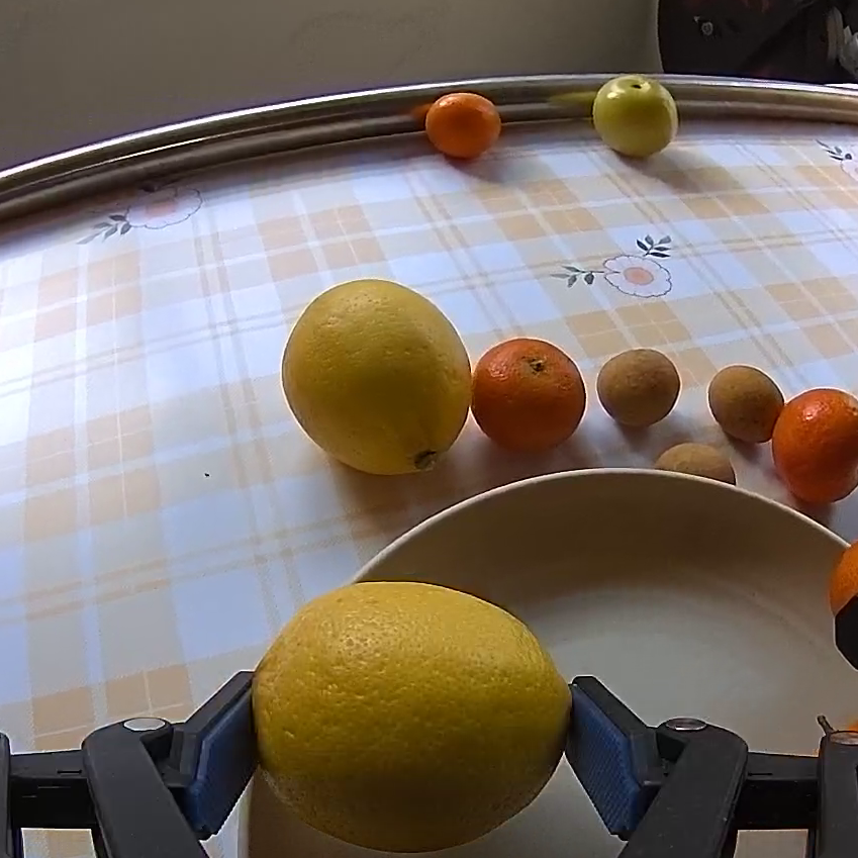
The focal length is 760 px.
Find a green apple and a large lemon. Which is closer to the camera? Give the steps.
Green apple: pixel (637, 116), depth ~ 34.9 cm
Large lemon: pixel (406, 709), depth ~ 12.0 cm
Comparison: 12.0 < 34.9
Answer: large lemon
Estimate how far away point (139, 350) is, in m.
0.28
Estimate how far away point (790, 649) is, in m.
0.20
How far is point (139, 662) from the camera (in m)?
0.20
